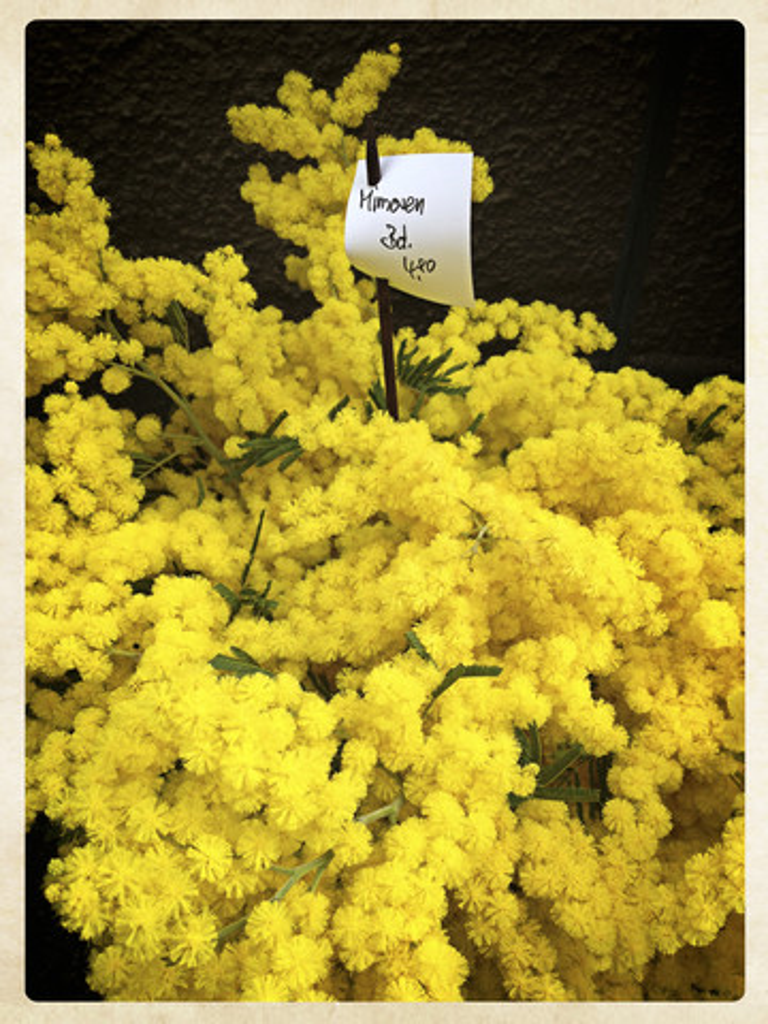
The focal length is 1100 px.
the metal stick holding tag at pixel (382, 289) observed depth: 52 cm
point (500, 760) ↔ the metal stick holding tag at pixel (382, 289) distance: 23 cm
camera-to-green leaf at pixel (557, 794) distance: 48 cm
the white paper price tag at pixel (414, 225) depth: 48 cm
point (449, 280) camera depth: 49 cm
point-to-point distance the green leaf at pixel (557, 794)–the white paper price tag at pixel (414, 225): 26 cm
point (670, 660) ↔ point (414, 850) distance: 16 cm
viewer distance to point (414, 850): 44 cm
